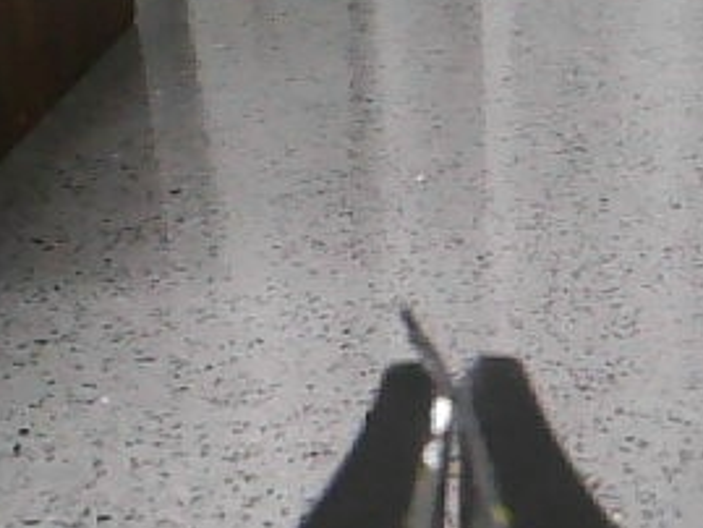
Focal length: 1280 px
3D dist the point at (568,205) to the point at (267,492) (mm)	141
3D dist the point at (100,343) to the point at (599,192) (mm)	147
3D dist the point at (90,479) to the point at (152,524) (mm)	21
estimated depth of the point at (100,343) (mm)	318
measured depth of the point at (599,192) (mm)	371
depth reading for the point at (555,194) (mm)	371
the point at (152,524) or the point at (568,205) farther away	point at (568,205)
